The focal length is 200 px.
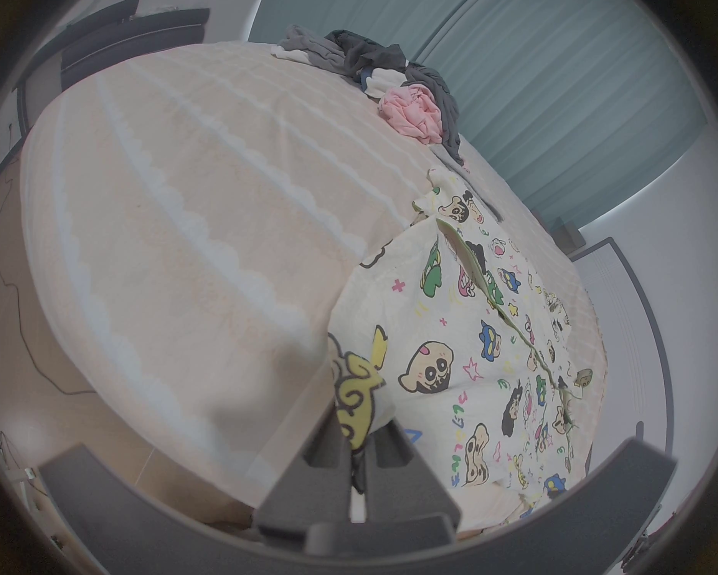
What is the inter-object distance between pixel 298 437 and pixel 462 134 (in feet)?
5.52

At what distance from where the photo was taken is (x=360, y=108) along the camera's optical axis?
1.000 feet

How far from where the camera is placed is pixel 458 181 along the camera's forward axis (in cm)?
27.7

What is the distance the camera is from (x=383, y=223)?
179 mm

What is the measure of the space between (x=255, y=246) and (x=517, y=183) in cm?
176.0

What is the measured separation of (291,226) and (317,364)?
0.09 m

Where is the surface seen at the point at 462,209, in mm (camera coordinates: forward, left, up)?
(245, -142, 107)

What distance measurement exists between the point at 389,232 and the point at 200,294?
0.501ft

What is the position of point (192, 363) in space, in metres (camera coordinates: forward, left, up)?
(0.076, 0.082, -0.037)

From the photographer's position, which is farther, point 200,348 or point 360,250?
point 360,250

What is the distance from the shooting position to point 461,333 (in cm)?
15.4

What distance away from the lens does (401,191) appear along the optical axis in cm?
22.2

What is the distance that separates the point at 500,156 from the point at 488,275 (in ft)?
4.85

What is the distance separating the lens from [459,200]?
0.827ft

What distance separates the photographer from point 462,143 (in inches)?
27.89

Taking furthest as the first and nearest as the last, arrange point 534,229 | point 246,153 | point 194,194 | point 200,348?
point 534,229
point 246,153
point 194,194
point 200,348

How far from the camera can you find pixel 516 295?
0.24 meters

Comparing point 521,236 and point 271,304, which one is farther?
point 521,236

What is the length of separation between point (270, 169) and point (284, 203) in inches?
1.58

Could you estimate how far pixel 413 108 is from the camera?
312 millimetres

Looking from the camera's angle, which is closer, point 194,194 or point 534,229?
point 194,194

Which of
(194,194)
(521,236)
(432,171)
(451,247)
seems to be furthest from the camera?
(521,236)

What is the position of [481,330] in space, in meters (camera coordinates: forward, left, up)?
(0.170, -0.117, -0.041)
